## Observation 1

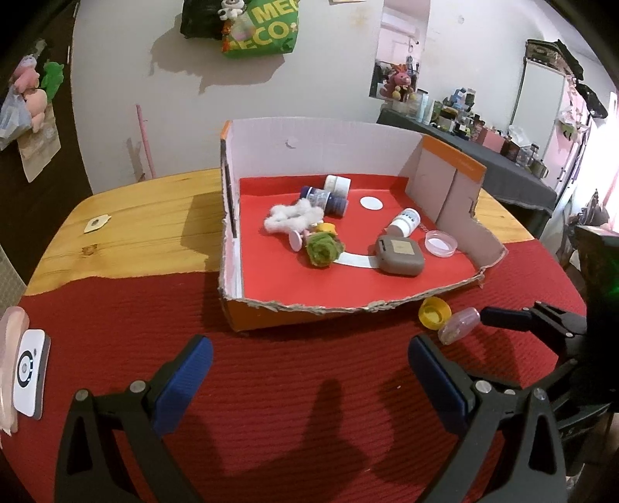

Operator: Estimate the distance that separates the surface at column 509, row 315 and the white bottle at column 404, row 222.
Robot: 0.156 m
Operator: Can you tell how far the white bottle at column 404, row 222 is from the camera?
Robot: 0.254 m
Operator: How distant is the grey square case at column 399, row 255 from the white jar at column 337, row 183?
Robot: 0.129 m
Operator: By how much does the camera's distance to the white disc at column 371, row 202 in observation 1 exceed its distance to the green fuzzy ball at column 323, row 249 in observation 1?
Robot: 0.111 m
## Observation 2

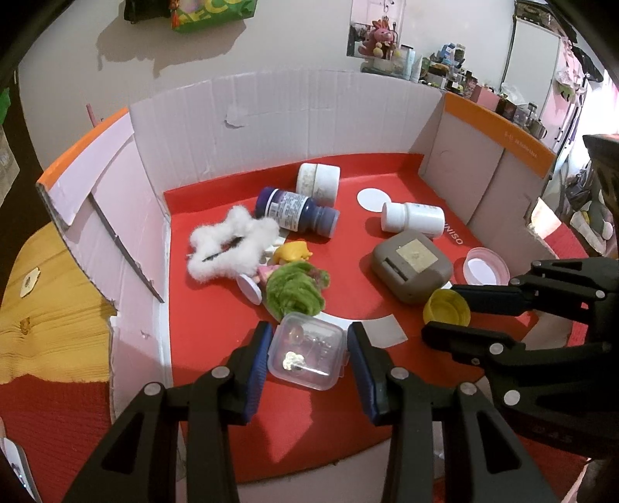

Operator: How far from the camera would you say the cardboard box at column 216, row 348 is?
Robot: 0.121 m
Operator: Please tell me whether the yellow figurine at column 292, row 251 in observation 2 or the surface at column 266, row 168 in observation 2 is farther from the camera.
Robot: the surface at column 266, row 168 in observation 2
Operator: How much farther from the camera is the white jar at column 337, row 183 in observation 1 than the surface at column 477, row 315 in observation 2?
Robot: 0.152 m
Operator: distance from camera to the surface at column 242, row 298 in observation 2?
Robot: 0.141 m
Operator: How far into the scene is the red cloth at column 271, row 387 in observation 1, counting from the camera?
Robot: 0.146 m
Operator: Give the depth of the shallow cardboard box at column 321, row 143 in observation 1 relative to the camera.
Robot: 0.279 m
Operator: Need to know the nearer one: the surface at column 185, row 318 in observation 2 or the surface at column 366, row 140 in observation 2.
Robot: the surface at column 185, row 318 in observation 2
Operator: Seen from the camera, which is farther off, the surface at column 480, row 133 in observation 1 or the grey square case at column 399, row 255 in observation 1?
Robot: the surface at column 480, row 133 in observation 1
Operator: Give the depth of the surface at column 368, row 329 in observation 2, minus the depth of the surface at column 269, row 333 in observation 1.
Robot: -0.044 m
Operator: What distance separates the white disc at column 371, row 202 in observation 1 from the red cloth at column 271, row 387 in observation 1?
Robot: 0.271 m
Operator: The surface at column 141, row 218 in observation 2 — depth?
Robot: 0.125 m
